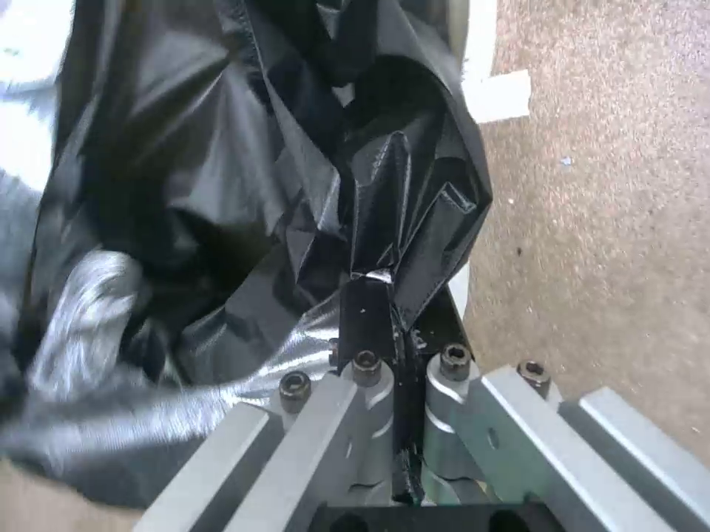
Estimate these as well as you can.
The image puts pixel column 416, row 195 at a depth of 12.9cm.
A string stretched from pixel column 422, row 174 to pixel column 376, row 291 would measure 3.7cm.
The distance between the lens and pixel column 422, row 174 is 12.9cm.
